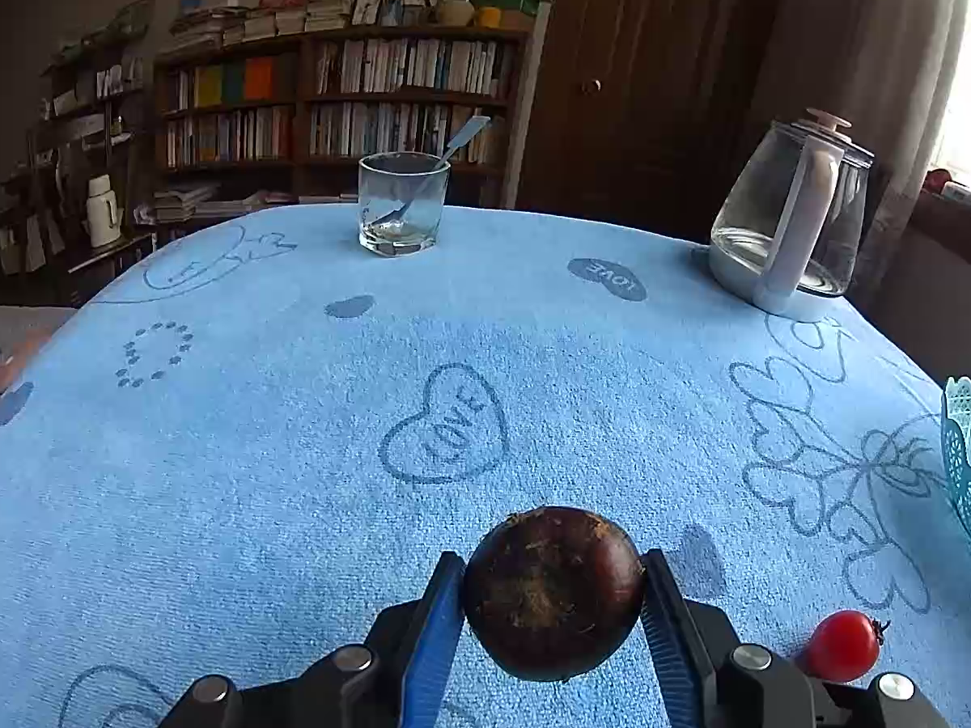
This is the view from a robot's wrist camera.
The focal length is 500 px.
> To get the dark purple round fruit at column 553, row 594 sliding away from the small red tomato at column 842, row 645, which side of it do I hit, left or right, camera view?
right
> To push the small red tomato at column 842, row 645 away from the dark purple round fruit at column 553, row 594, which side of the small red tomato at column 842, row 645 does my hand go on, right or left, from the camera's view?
left
